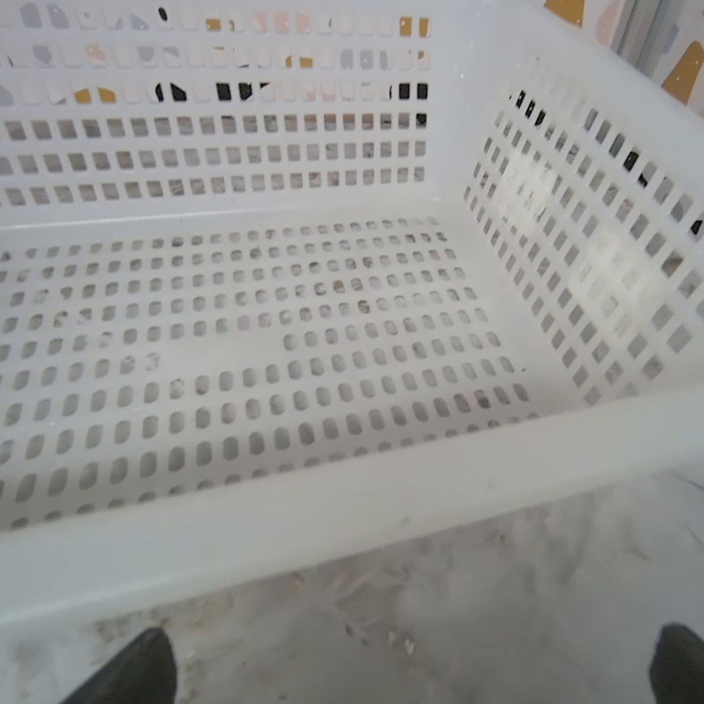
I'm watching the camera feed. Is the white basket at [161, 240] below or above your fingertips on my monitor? above
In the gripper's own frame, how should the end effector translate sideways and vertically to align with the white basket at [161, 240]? left by 13.4 cm, up by 3.2 cm
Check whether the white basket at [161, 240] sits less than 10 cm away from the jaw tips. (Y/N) N
